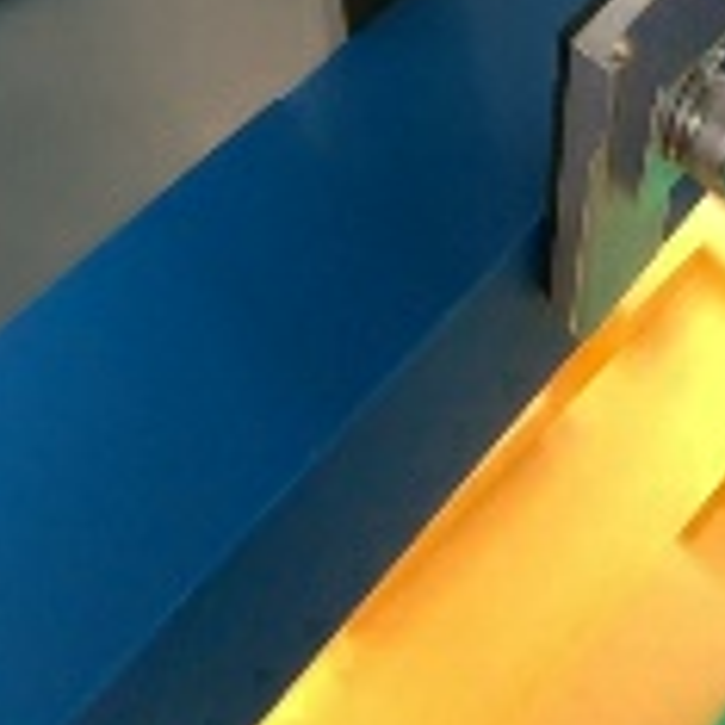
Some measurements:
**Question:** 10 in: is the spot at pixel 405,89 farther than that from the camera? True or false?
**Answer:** False

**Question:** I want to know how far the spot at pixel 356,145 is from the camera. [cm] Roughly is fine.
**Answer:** 13 cm

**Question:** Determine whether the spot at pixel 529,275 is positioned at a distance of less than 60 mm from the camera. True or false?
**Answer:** False

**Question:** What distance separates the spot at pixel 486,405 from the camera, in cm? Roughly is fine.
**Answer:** 13 cm

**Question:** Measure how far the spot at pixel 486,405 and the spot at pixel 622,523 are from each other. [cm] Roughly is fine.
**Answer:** 12 cm

